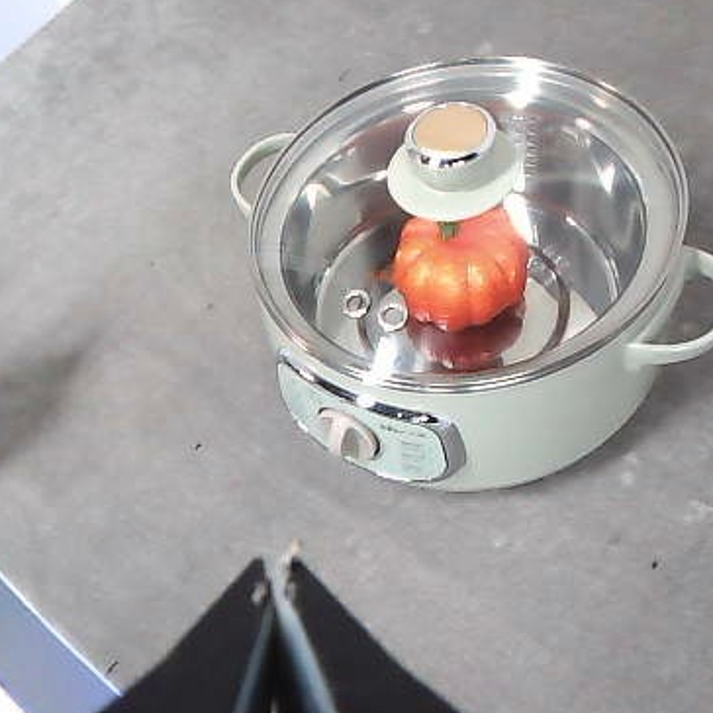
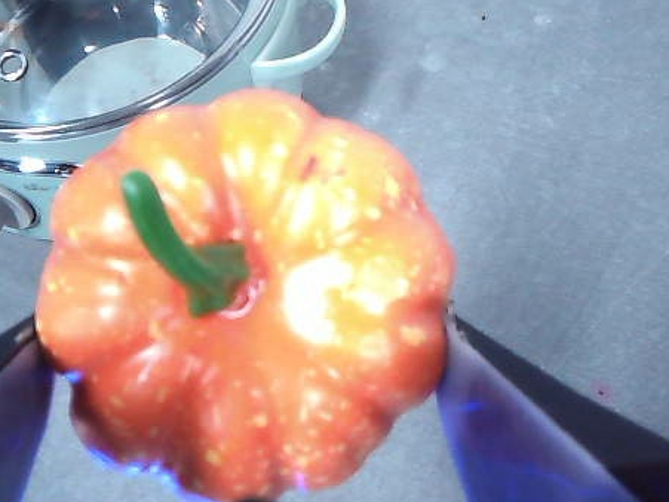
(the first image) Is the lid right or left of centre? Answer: right
